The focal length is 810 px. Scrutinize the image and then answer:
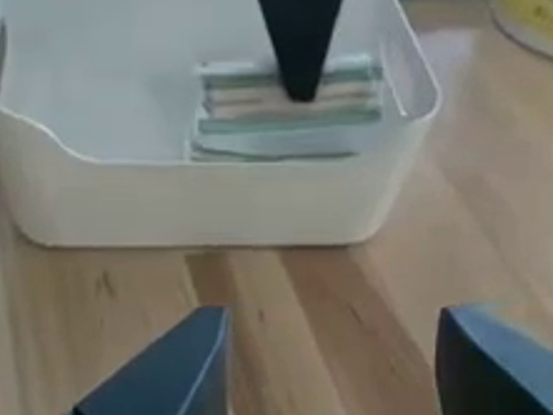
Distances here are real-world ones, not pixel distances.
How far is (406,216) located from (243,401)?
142 millimetres

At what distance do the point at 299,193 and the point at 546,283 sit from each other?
134 mm

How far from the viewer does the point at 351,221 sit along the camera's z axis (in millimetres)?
379

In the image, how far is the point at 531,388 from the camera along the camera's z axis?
79mm

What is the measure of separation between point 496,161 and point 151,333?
0.746 ft

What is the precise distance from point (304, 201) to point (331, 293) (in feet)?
0.149

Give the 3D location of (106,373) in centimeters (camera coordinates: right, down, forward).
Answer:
(-6.8, 6.7, 32.6)

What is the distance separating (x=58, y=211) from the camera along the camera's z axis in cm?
34.8

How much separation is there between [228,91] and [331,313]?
0.109 meters

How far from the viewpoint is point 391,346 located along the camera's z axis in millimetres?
356

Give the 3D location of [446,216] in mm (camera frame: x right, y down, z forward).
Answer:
(88, 5, 422)

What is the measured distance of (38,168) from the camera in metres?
0.329

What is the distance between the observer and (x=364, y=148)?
37.3cm

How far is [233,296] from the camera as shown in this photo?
36.4 centimetres

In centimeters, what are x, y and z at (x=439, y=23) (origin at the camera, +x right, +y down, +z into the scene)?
(11.3, -12.8, 56.6)

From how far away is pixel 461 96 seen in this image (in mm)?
504

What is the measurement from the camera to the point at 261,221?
14.51 inches

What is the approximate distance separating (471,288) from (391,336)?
0.053 meters
